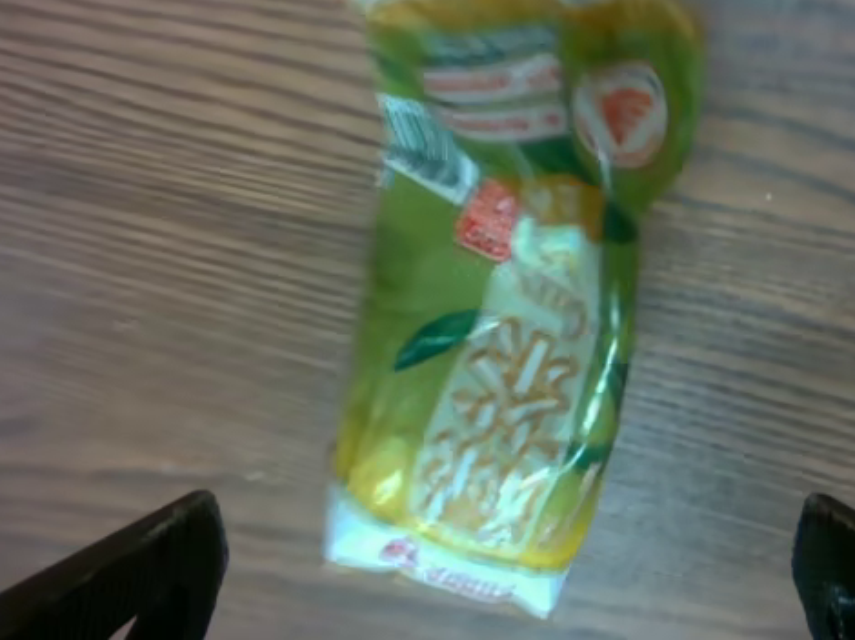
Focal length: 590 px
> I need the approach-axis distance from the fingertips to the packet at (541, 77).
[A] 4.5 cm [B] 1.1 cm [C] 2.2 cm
[A] 4.5 cm
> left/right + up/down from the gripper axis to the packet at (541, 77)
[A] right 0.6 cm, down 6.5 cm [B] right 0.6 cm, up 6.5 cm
[B] right 0.6 cm, up 6.5 cm
